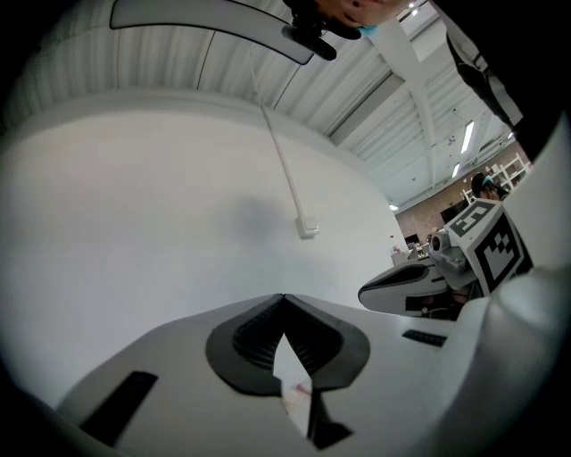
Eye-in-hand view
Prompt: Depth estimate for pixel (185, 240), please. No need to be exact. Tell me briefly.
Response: It's roughly 0.32 m from the lens.

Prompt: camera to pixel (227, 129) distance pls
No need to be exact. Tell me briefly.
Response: Around 0.57 m.

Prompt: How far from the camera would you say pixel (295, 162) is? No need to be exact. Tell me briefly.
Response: 0.74 m, roughly.

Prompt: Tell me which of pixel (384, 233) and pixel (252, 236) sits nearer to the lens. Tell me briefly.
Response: Closer: pixel (252, 236)

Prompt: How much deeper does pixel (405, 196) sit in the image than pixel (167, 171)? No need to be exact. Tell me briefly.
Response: Close to 2.64 m.

